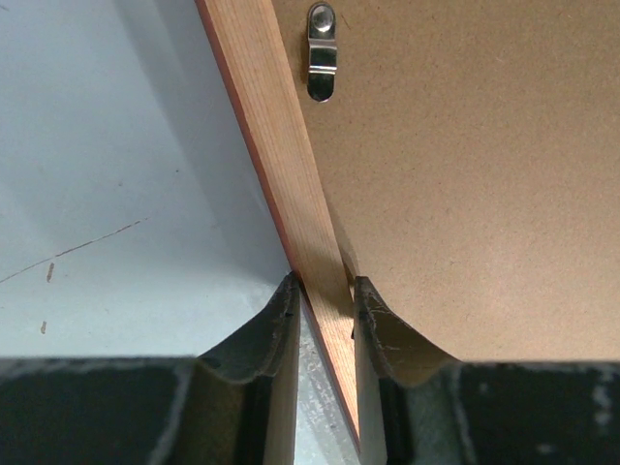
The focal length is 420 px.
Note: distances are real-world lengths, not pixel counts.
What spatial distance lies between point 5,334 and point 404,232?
5.20 inches

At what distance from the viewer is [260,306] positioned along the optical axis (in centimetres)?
15.6

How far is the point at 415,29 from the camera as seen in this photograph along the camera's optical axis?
0.113 metres

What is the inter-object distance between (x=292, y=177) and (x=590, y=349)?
21.7 centimetres

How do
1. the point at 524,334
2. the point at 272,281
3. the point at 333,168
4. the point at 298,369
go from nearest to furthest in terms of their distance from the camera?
1. the point at 298,369
2. the point at 333,168
3. the point at 272,281
4. the point at 524,334

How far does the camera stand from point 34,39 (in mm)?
99

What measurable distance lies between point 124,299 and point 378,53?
10.8 cm

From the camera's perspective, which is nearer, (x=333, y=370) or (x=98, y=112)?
(x=98, y=112)

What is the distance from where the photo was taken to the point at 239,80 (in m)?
0.107

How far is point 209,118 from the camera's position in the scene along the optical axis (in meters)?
0.120

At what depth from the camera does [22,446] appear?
0.031m

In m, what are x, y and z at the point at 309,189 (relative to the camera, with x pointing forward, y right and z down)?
(0.124, 0.000, -0.013)

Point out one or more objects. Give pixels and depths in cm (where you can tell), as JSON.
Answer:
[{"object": "board", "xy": [522, 175]}, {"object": "metal turn clip", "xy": [320, 50], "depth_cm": 10.9}]

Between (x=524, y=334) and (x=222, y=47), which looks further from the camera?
(x=524, y=334)

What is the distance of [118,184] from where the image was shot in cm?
12.0

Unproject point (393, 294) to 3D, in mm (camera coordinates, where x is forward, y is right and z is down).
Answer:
(167, 34, 25)

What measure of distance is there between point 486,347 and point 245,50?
0.585ft

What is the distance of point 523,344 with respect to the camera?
0.691ft
